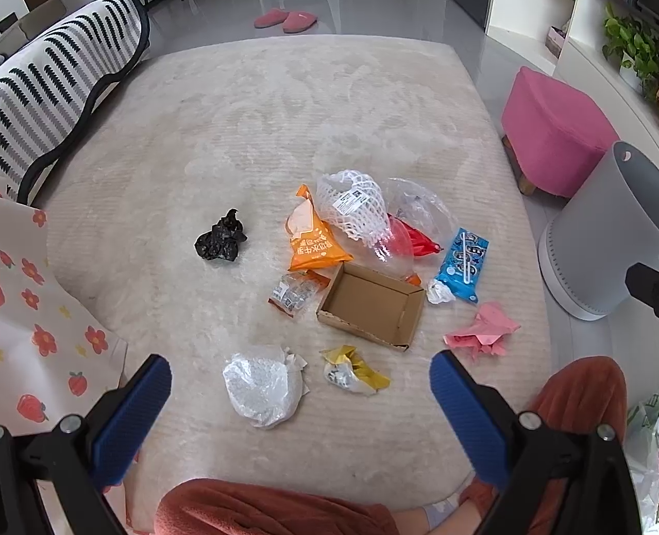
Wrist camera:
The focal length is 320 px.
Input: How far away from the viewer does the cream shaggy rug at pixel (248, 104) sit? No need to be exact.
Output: approx. 81 cm
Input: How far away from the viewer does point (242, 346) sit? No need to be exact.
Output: approx. 50 cm
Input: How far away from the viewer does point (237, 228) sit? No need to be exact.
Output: approx. 57 cm
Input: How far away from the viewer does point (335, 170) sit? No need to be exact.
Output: approx. 67 cm
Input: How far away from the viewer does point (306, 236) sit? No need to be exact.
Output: approx. 51 cm
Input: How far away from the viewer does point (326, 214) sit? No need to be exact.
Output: approx. 57 cm
